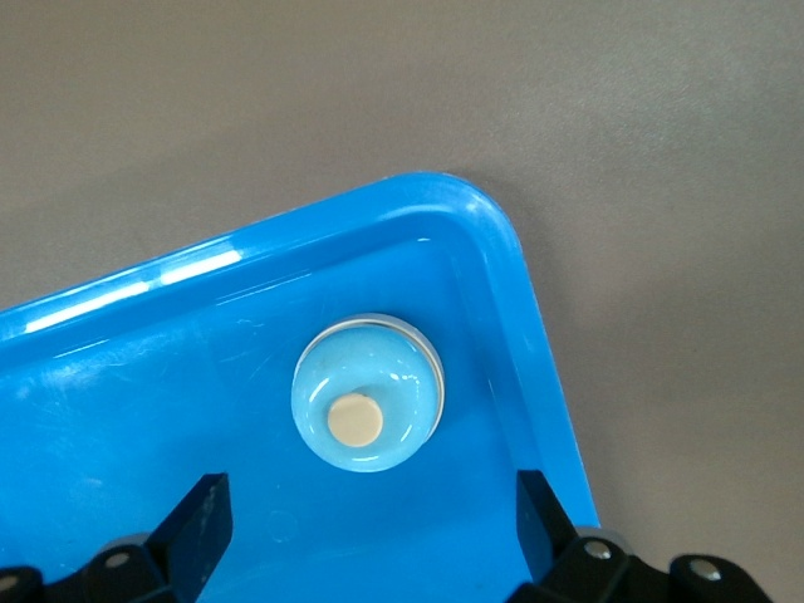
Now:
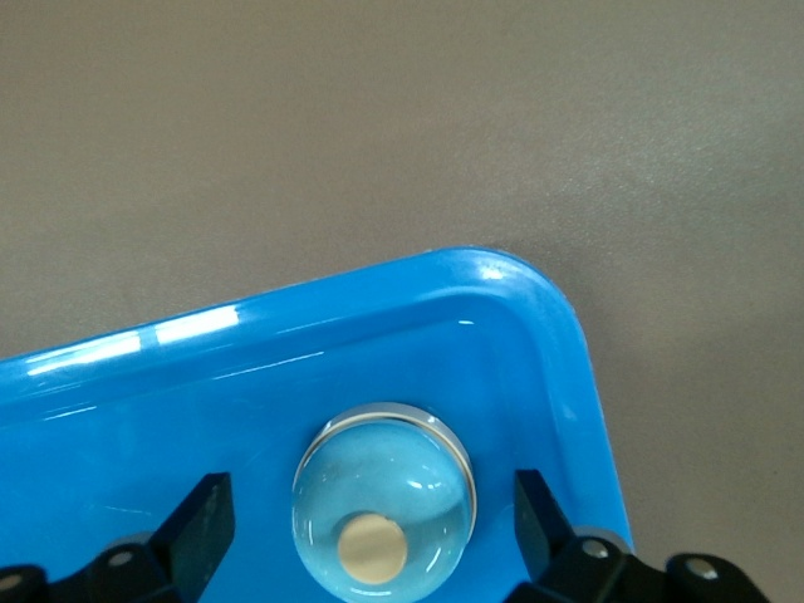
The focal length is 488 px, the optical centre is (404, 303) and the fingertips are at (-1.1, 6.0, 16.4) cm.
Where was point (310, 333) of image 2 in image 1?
[296, 255]
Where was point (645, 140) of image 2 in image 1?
[575, 67]
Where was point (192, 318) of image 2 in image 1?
[193, 251]
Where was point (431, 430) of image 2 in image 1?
[403, 331]
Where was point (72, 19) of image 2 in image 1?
out of view
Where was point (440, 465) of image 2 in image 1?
[412, 360]
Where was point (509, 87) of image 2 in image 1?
[453, 28]
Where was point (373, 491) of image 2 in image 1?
[355, 378]
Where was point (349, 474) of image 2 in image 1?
[335, 366]
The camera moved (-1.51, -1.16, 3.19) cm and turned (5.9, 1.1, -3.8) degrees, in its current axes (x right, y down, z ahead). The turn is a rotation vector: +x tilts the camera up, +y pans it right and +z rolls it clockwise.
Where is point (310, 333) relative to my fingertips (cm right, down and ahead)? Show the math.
Match in image 1: (296, 255)
Lens distortion: small
Without the rotation = (296, 255) rotated by (-5.9, -1.1, 3.8) degrees = (289, 298)
Shift in y = 298 − 333 = -35 px
Pixels from centre = 298 − 303 = -5 px
Depth = (focal length × move down − pixels from centre × move ahead) / shift = (488 × (-1.16) − (-5) × 3.19) / (-35) = (-566.08 − (-15.95)) / (-35) = -550.13 / (-35) = 15.7 cm
Right of the camera = (x − centre x) × depth / focal length = (310 − 404) × 15.7 / 488 = -3.0 cm
Down from the camera = (y − centre y) × depth / focal length = (333 − 303) × 15.7 / 488 = 1.0 cm
Offset = (right, down, depth) − fingertips = (-3.0, 1.0, 15.7) − (-1.1, 6.0, 16.4) = (-1.9, -5.0, -0.7) cm
Between the fingers? no
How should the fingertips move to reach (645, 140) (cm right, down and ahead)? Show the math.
Match in image 1: (575, 67)
Lens distortion: small
Without the rotation = (575, 67) rotated by (-5.9, -1.1, 3.8) degrees = (571, 138)
Shift in x = 571 − 645 = -74 px
Pixels from centre = 571 − 404 = 167 px
Depth = (focal length × move right − pixels from centre × move ahead) / shift = (488 × (-1.51) − 167 × 3.19) / (-74) = (-736.88 − 532.73) / (-74) = -1269.61 / (-74) = 17.2 cm
Right of the camera = (x − centre x) × depth / focal length = (645 − 404) × 17.2 / 488 = 8.5 cm
Down from the camera = (y − centre y) × depth / focal length = (140 − 303) × 17.2 / 488 = -5.7 cm
Offset = (right, down, depth) − fingertips = (8.5, -5.7, 17.2) − (-1.1, 6.0, 16.4) = (9.6, -11.7, 0.8) cm
Between the fingers? no
